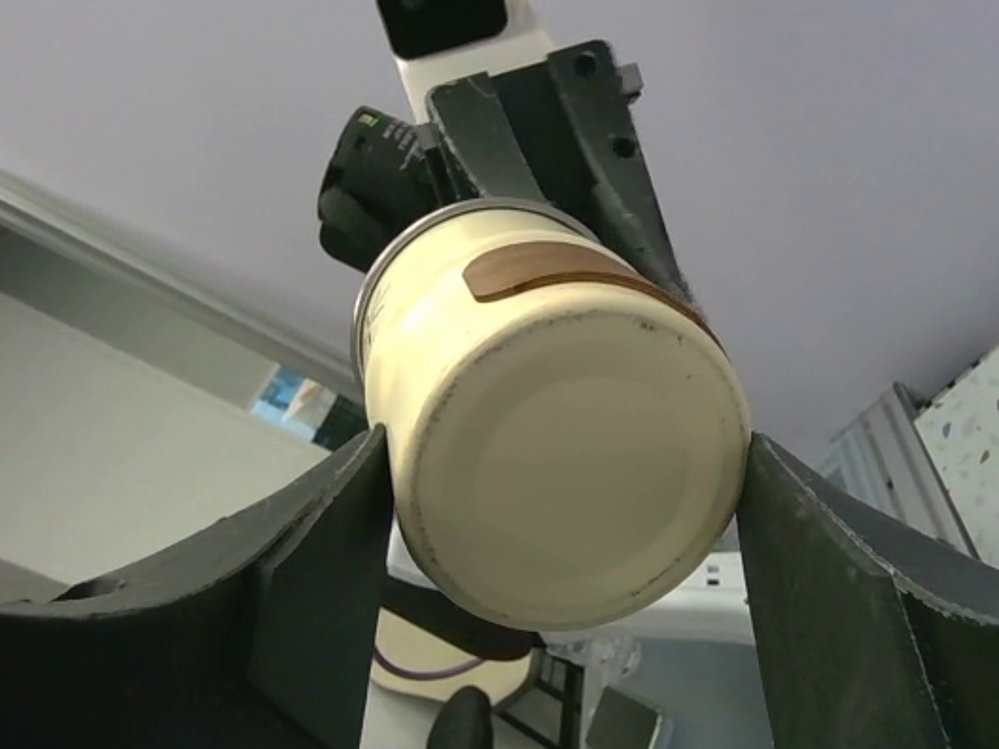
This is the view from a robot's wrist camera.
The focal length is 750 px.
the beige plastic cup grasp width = 5.8 centimetres.
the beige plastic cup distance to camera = 12.3 centimetres.
